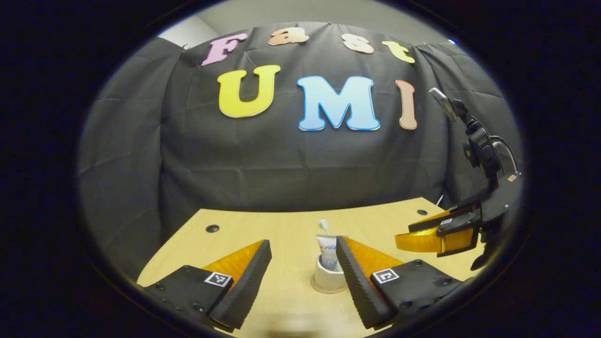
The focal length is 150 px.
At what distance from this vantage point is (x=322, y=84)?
2.072 feet

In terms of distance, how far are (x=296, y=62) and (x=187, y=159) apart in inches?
35.24

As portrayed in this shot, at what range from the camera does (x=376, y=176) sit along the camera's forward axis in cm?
72.7

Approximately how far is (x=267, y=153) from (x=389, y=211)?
2.156ft

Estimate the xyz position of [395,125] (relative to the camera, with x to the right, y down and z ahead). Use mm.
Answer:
(517, -299, 662)

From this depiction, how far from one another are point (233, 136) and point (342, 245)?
75.4cm

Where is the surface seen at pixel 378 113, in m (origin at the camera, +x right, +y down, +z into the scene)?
(0.409, -0.354, 0.654)

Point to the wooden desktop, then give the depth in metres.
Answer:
(281, 230), 0.516 metres

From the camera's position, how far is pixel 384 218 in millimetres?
525

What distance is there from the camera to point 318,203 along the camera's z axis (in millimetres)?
766

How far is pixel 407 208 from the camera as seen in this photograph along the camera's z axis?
581 mm

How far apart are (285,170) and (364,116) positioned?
510 millimetres

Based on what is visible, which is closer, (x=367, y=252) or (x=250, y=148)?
(x=367, y=252)

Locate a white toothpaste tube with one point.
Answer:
(327, 249)

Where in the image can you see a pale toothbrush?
(323, 225)

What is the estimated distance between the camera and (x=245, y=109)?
66.9 cm

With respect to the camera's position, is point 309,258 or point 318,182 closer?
point 309,258

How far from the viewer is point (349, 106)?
654 millimetres

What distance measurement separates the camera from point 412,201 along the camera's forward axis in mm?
644

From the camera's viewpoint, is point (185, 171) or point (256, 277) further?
point (185, 171)

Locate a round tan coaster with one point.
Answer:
[318,288]
